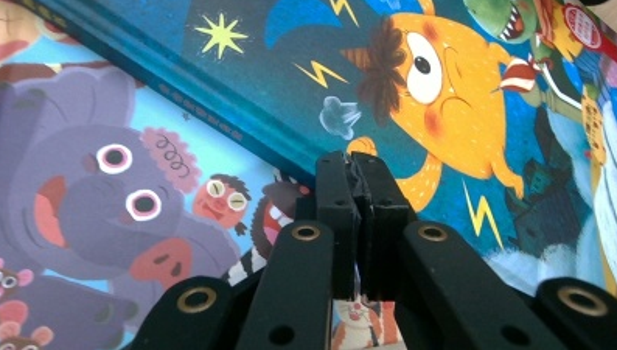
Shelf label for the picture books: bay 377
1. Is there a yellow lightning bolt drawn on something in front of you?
Yes, there is.
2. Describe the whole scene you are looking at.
Brightly illustrated book covers fill the view, with a dark blue one lying at an angle across the top and showing an orange one-eyed creature among lightning bolts. At the left is a lighter blue cover with a big purple animal and smaller characters. My black gripper fingers reach in from the bottom, with their tips close together near the middle.
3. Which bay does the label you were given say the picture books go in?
Bay 377
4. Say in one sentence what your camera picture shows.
My black gripper is in front of colorful, cartoon-illustrated children's books.
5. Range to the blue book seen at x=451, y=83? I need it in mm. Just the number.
145
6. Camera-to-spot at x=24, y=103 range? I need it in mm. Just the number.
92
